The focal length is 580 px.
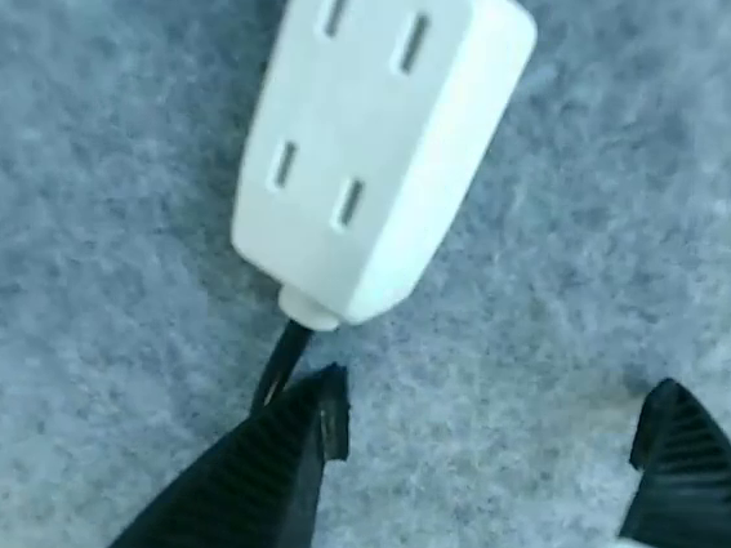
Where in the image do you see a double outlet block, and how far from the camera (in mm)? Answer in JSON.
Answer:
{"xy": [371, 139], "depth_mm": 80}

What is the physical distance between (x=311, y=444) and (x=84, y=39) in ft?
0.25

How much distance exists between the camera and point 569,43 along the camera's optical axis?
8.9cm

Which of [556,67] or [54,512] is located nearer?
[556,67]

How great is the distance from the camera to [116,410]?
120 millimetres

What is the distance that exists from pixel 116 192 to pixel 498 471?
0.09m

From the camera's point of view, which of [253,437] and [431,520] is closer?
[253,437]

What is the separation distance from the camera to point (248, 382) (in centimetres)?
11.6

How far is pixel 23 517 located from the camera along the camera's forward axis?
133 millimetres

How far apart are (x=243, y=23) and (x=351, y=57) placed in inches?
0.90

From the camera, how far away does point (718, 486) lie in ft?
0.27

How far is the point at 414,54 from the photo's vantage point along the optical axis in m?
0.07

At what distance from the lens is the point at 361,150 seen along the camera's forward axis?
8.1cm

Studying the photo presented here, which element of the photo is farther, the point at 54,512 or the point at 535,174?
the point at 54,512

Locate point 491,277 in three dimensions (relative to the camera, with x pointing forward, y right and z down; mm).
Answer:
(104, 23, 1)

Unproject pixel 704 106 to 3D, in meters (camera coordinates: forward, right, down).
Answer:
(0.091, 0.055, -0.027)

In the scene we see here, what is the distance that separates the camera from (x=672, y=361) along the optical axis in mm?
110

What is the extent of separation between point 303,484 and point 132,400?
4.3 centimetres
